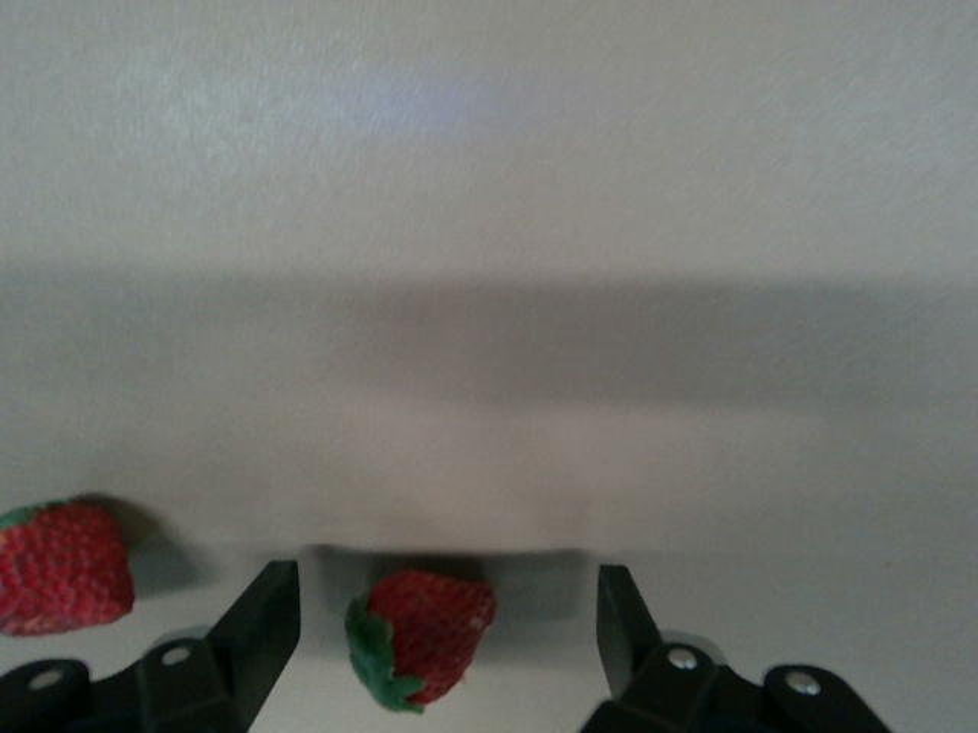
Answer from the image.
The TCP, moving up or down in the tool frame to center on the red strawberry at (66, 579), needs to go 0.012 m up.
The left/right gap between the gripper fingers and the red strawberry at (66, 579) measures 0.091 m left.
The range from the camera to the red strawberry at (66, 579) is 0.139 m.
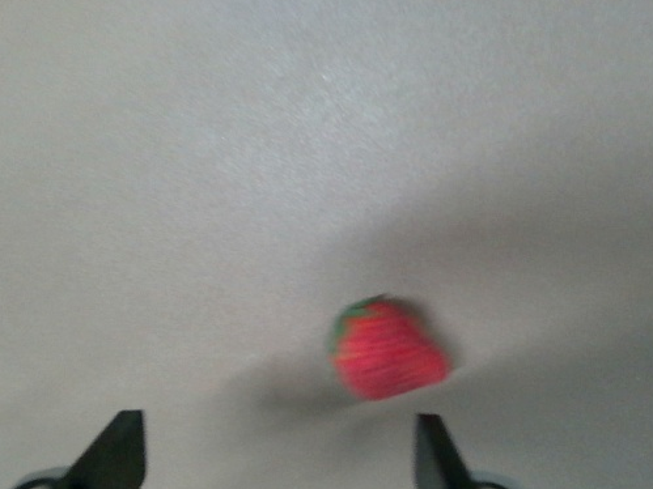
The TCP, moving up or down in the tool frame to center on the red strawberry, needs to go 0.018 m up.
The left/right gap between the gripper fingers and the red strawberry measures 0.034 m right.
The range from the camera to the red strawberry is 0.175 m.
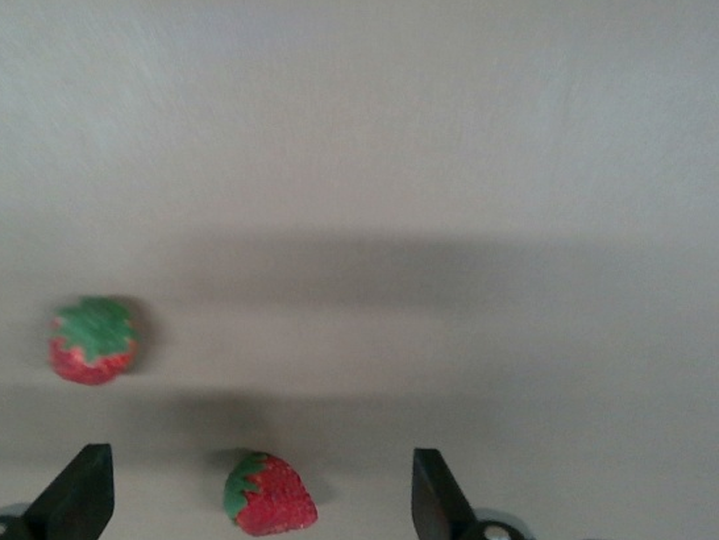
The TCP, moving up or down in the tool frame to center on the strawberry at (266, 497), needs to go 0.039 m down.
The left/right gap between the gripper fingers and the strawberry at (266, 497) measures 0.003 m left.
The range from the camera to the strawberry at (266, 497) is 0.210 m.
